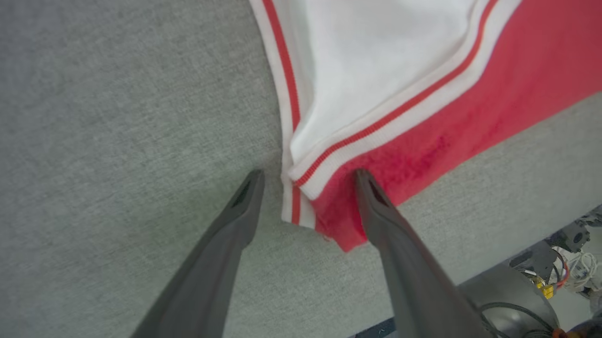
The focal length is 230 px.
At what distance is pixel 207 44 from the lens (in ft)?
0.285

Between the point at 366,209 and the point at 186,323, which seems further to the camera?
the point at 366,209

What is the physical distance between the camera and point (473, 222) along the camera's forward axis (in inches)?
5.50

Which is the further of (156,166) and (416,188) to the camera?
(416,188)

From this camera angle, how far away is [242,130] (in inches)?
3.87

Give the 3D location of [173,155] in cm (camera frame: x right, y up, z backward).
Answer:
(-5.5, 0.2, -9.8)

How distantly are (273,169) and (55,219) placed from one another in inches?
4.06

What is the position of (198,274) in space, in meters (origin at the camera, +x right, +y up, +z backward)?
(-0.027, -0.031, -0.061)

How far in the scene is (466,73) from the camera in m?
0.098

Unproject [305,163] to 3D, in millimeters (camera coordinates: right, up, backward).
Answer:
(2, -1, -102)

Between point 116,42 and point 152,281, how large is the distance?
113 millimetres

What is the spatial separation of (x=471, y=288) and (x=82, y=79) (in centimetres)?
49.3

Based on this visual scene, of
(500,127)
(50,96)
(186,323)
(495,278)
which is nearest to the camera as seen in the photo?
(186,323)

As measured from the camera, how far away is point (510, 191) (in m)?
0.136

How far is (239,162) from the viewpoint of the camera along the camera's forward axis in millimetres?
103

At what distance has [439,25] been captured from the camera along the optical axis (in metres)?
0.091

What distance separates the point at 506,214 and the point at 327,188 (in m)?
0.128

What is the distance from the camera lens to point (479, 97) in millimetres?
106

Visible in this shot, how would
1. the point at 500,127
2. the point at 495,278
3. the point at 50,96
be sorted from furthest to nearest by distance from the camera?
1. the point at 495,278
2. the point at 500,127
3. the point at 50,96

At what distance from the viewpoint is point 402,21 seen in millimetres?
90

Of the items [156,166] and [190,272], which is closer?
[190,272]

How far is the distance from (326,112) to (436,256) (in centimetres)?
12.3
